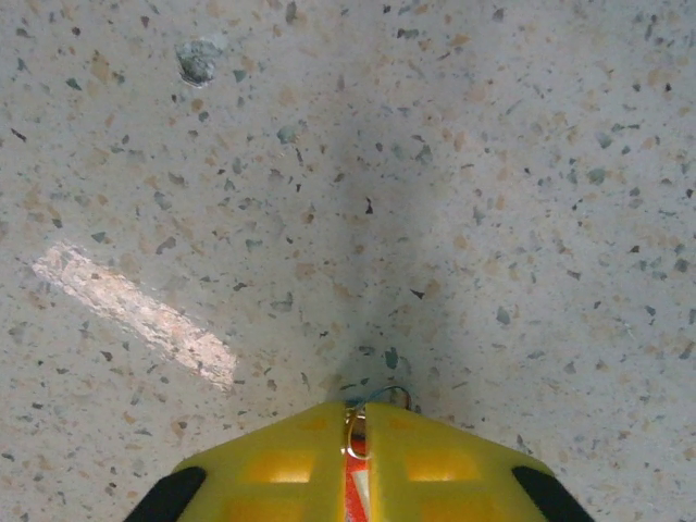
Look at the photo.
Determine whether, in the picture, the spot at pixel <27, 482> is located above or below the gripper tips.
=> Below
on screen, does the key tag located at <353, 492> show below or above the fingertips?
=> Below
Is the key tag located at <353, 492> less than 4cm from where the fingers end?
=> Yes
